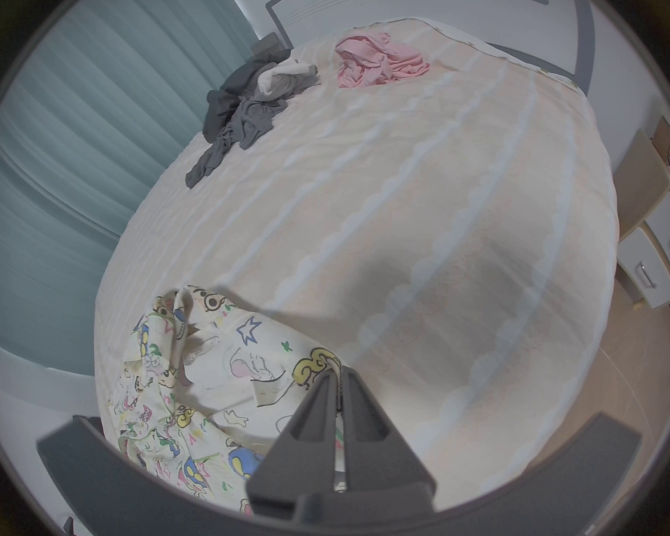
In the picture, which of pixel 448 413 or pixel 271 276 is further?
pixel 271 276

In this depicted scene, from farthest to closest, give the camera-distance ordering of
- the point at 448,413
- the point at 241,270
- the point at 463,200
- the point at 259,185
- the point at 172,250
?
the point at 172,250 > the point at 259,185 > the point at 241,270 > the point at 463,200 > the point at 448,413

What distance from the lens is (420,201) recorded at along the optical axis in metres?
0.156

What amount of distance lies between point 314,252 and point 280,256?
0.123 feet

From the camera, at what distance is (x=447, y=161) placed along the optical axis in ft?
0.532

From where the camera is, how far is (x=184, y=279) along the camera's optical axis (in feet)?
0.775

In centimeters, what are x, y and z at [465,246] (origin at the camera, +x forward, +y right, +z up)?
(12.8, 10.2, 1.7)

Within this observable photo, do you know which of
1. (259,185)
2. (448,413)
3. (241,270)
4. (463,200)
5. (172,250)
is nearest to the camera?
(448,413)

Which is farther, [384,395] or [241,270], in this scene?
[241,270]

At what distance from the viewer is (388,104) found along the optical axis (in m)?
0.230

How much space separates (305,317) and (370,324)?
54mm

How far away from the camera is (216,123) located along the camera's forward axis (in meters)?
0.372

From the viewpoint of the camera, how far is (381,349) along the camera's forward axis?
0.123m

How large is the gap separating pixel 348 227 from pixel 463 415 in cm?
17.2

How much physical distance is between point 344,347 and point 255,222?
0.586 feet

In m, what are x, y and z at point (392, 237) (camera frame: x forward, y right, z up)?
(0.152, 0.048, 0.025)

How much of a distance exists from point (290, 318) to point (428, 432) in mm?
136

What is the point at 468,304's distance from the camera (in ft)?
0.373

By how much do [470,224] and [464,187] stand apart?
0.042 metres

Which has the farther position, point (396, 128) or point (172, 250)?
point (172, 250)

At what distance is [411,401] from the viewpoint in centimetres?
10.3

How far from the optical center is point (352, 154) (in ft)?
0.683

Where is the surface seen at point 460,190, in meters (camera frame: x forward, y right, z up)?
(0.146, 0.115, 0.071)
